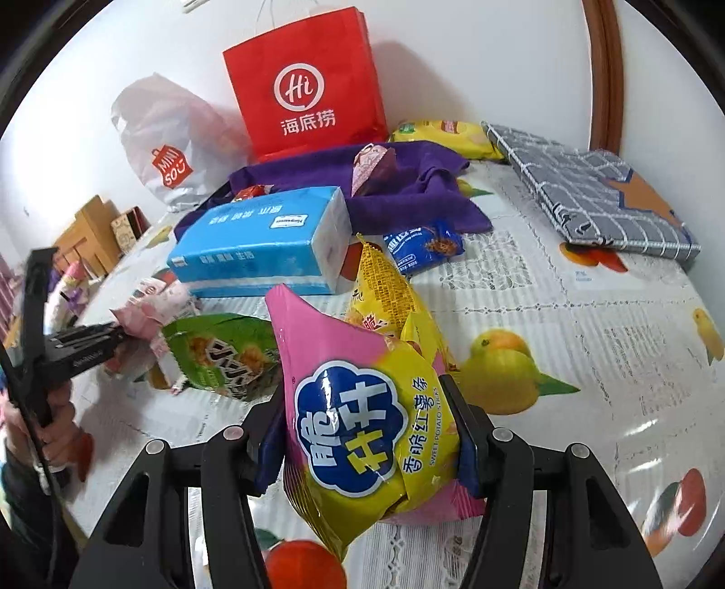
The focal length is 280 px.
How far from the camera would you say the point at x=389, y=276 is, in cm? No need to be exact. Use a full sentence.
Looking through the camera, the point at x=389, y=276 is about 15 cm away.
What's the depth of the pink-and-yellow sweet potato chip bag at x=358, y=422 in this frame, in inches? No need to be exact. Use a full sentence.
In this image, the depth of the pink-and-yellow sweet potato chip bag at x=358, y=422 is roughly 3 in.
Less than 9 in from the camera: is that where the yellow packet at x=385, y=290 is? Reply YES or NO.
YES
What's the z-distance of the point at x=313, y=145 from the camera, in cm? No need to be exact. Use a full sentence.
The depth of the point at x=313, y=145 is 40 cm.
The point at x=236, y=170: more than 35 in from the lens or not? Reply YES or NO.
NO
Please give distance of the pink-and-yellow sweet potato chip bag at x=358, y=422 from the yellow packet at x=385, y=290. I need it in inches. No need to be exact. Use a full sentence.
The distance from the pink-and-yellow sweet potato chip bag at x=358, y=422 to the yellow packet at x=385, y=290 is 3 in.
